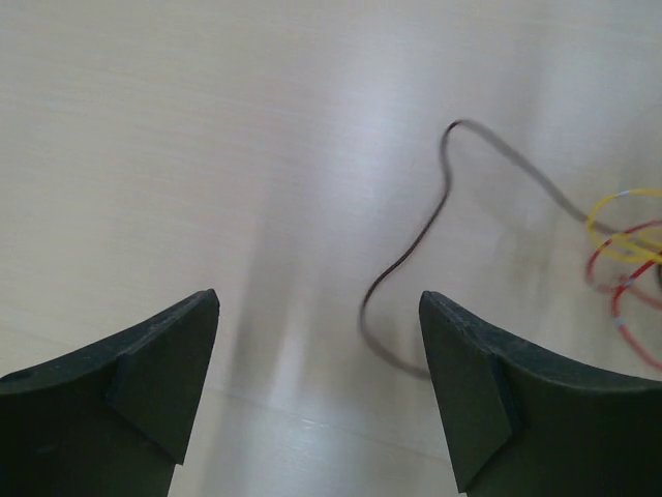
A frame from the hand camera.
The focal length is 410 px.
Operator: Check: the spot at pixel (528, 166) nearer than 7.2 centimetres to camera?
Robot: no
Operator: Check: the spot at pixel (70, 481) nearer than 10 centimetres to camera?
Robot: yes
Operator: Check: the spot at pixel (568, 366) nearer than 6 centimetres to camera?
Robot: no
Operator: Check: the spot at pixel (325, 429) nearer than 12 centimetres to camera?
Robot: no
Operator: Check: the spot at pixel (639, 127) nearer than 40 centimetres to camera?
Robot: yes
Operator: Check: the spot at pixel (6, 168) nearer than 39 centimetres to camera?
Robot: yes
